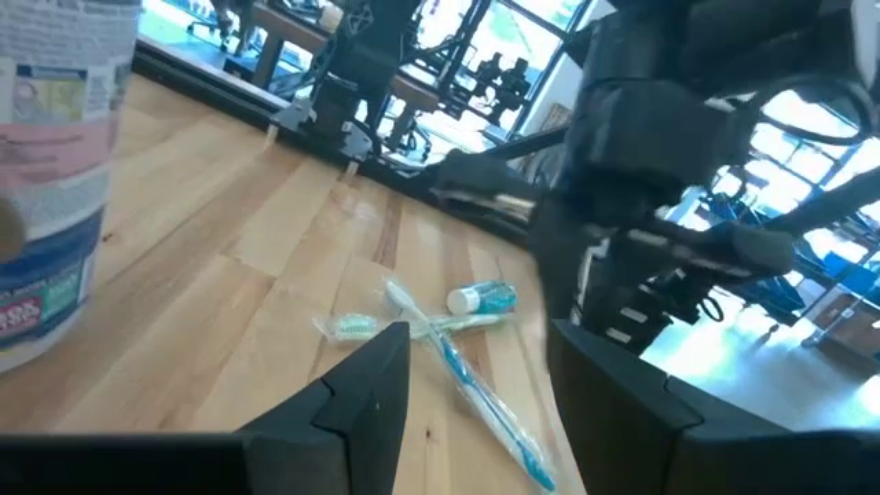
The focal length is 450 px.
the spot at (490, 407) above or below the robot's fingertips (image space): below
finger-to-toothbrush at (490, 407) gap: 0.219 meters
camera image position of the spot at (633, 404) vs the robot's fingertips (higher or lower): lower
